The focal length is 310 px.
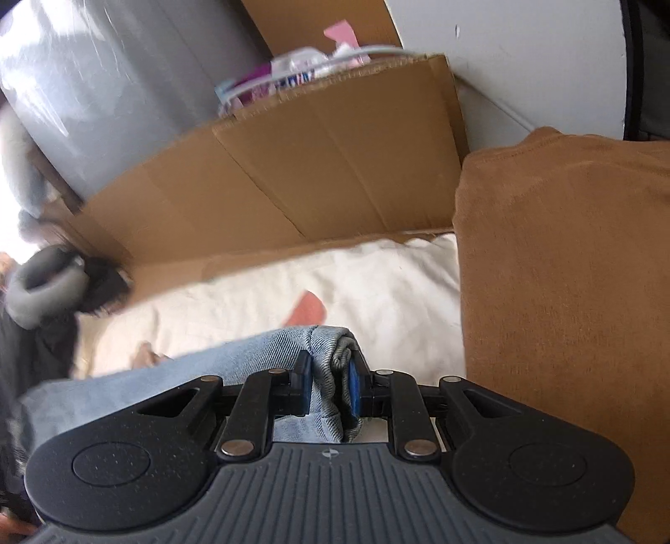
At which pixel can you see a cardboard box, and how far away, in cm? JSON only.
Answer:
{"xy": [292, 176], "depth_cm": 32.9}

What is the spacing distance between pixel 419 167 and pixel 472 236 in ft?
0.430

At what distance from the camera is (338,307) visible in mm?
336

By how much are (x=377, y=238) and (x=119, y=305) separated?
23.43 inches

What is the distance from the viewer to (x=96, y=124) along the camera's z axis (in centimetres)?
36.8

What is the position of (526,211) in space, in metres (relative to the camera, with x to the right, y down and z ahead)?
(0.122, -0.046, 0.165)

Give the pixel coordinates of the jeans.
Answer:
[330, 356]

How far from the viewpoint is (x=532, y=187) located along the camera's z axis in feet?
0.565

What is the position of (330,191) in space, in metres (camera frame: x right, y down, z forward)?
(-0.004, -0.104, 0.340)

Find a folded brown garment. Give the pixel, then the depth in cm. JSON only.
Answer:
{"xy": [565, 293], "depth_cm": 13.1}

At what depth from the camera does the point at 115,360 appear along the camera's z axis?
0.449 meters

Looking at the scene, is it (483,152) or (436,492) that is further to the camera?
(483,152)

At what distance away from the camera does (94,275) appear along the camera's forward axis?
0.615 metres

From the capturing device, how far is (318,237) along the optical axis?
1.397 ft

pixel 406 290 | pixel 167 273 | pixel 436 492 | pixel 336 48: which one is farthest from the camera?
pixel 167 273

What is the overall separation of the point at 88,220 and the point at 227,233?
0.419 meters

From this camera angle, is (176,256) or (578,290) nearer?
(578,290)

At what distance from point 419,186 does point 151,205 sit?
1.468 feet

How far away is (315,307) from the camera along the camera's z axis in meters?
0.350

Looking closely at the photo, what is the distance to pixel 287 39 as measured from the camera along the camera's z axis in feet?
1.462
